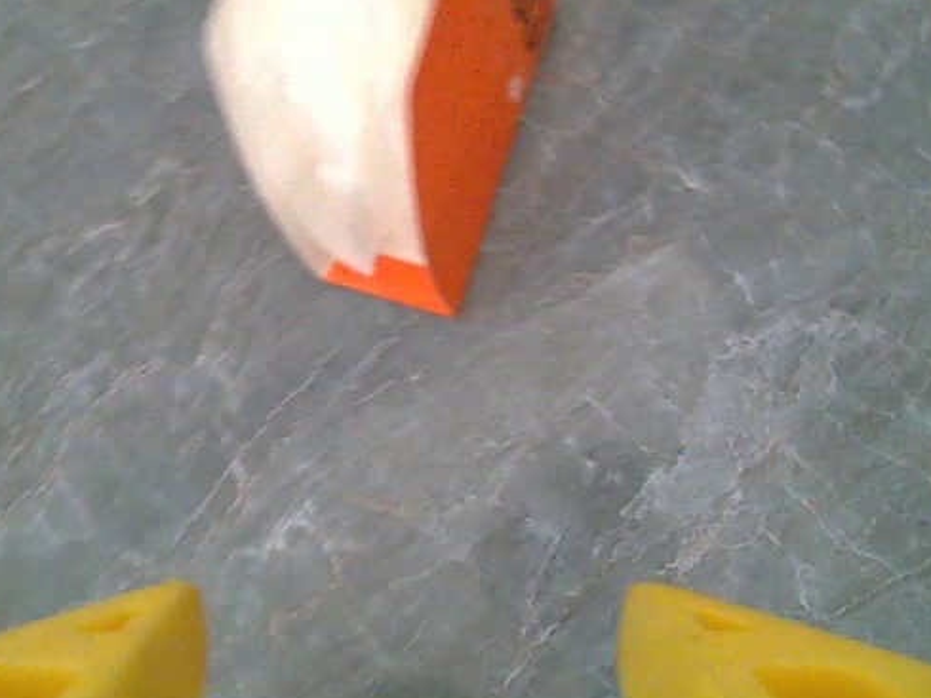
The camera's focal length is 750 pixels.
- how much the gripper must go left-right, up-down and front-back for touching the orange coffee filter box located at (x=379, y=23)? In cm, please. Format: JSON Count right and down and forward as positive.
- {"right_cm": -0.9, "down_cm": -6.2, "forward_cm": 13.9}
